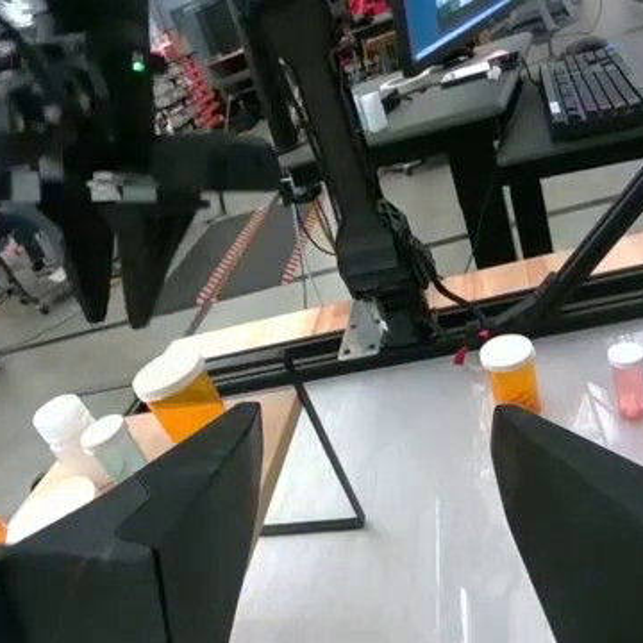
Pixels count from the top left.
[request] Placing cropped thumbnails of the pink bottle @ (626, 354) and the white cap @ (506, 350) side by side in their original left-to-right order, which would be at the left end, the pink bottle @ (626, 354) or the white cap @ (506, 350)?
[reply] The white cap
[request] To push the pink bottle @ (626, 354) away from the white cap @ (506, 350), should I put my hand on the left or right side of the pink bottle @ (626, 354), as seen from the camera?
[reply] Left
